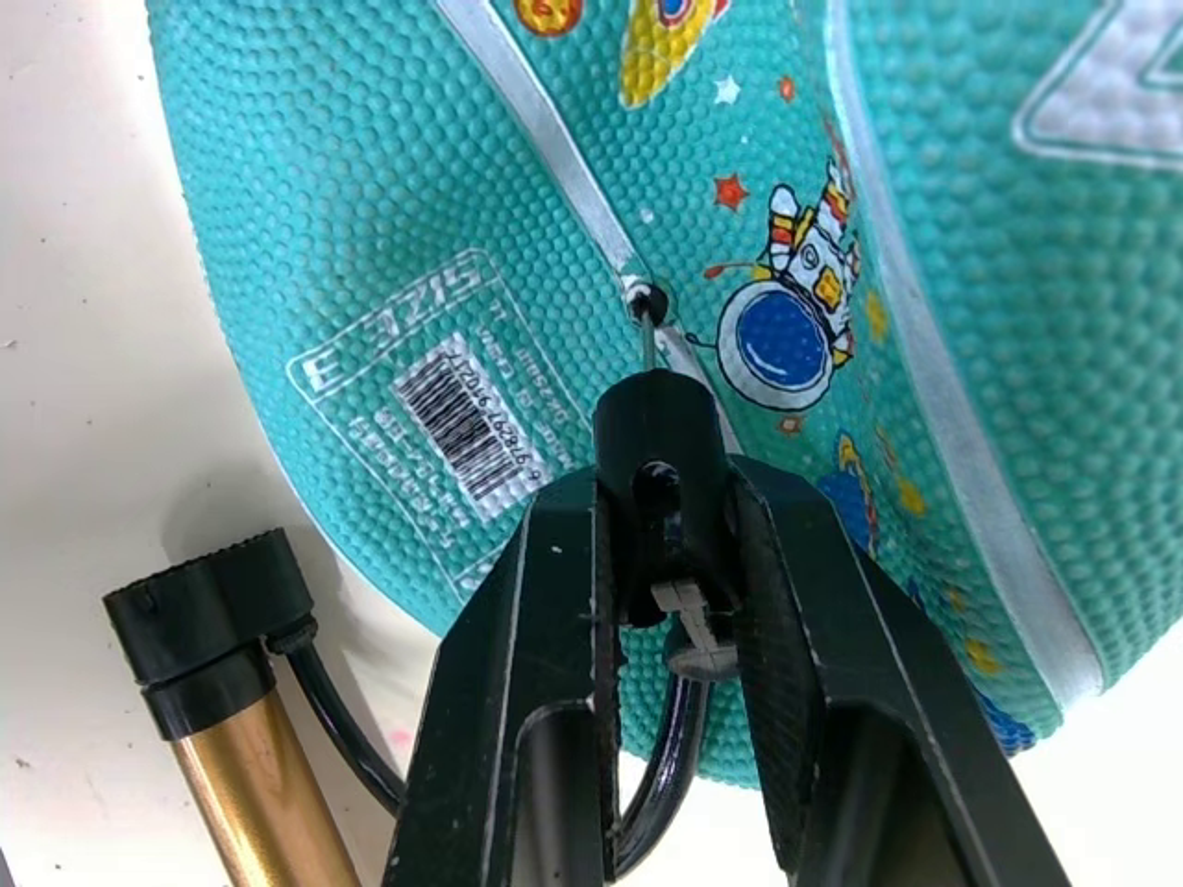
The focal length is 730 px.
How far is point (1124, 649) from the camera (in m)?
0.080
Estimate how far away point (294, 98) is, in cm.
9.9
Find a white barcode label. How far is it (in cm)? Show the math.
Location: (450, 392)
Edges: (424, 358), (519, 499)
Size in the image = √((519 - 424)² + (499 - 358)²) = 170 px
Real size ≈ 2.7 cm
Depth = focal length · real size / size in the image = 730 · 2.7 / 170 = 11.6 cm
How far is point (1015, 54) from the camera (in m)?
0.057
